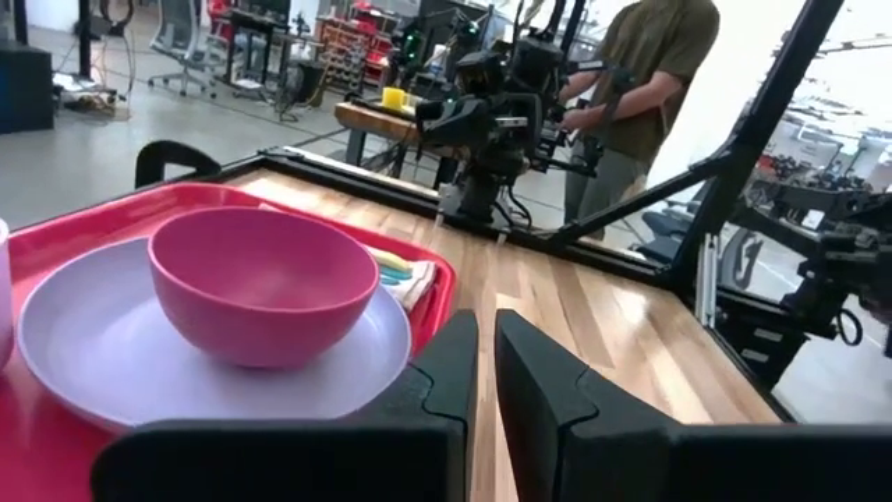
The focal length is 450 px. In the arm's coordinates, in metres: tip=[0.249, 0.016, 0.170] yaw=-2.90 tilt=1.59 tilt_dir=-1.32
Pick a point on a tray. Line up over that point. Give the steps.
Tray: pixel (50, 445)
Where the gripper would land: below the image
Offset right in the image ≈ -0.186 m
Offset up in the image ≈ 0.096 m
Image right, in the arm's axes = (cos(yaw), sin(yaw)) = (cos(-2.90), sin(-2.90)) = (-0.971, -0.239)
Image up, in the arm's axes = (-sin(yaw), cos(yaw)) = (0.239, -0.971)
Move = offset right * image right + offset up * image up = -0.186 * (-0.971, -0.239) + 0.096 * (0.239, -0.971) = (0.204, -0.049) m
Goal = tip + move = (0.249, 0.016) + (0.204, -0.049) = (0.453, -0.033) m
Length of the move = sqrt(0.204^2 + (-0.049)^2) = 0.210 m
Lined up already (within 0.02 m)? 0.210 >= 0.02, so no
